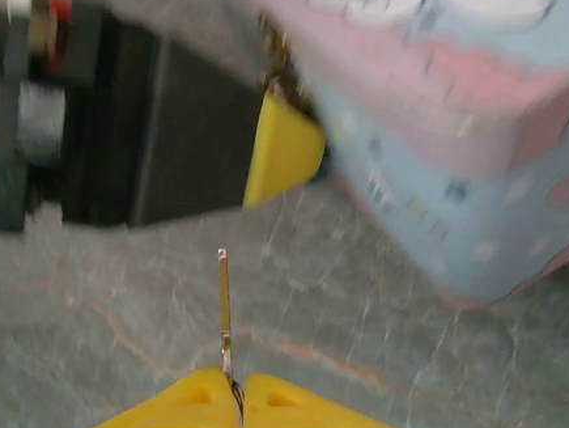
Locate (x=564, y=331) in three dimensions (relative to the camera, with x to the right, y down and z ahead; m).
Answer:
(0.097, 0.041, 0.186)

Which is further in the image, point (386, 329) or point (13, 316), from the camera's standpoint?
point (13, 316)

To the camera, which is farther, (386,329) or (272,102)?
(386,329)

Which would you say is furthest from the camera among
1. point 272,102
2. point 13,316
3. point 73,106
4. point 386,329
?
point 13,316

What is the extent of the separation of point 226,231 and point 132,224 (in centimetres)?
12.9

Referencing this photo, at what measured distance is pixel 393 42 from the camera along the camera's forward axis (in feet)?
0.418

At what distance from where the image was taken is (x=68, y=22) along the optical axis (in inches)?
5.14

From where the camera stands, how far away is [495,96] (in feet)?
0.344

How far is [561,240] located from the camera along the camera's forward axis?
0.149 meters

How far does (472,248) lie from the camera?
13.7 cm

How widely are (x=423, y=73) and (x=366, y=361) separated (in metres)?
0.135

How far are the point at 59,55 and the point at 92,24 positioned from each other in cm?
1.2

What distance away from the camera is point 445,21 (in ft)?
0.409

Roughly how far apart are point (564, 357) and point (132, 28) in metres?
0.178

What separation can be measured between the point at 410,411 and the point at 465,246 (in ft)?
0.299

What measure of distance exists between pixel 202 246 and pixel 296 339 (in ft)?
0.271

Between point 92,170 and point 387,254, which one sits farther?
point 387,254

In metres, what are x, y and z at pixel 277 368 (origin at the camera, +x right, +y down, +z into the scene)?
(-0.003, 0.070, 0.233)

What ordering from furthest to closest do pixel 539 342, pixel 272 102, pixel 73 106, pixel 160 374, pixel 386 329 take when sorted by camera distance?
pixel 160 374
pixel 386 329
pixel 539 342
pixel 272 102
pixel 73 106

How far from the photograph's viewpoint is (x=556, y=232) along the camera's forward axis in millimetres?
144

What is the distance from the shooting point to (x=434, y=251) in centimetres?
14.9

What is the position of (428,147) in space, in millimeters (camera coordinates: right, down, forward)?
(32, -15, 117)

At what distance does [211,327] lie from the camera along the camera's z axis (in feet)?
0.854
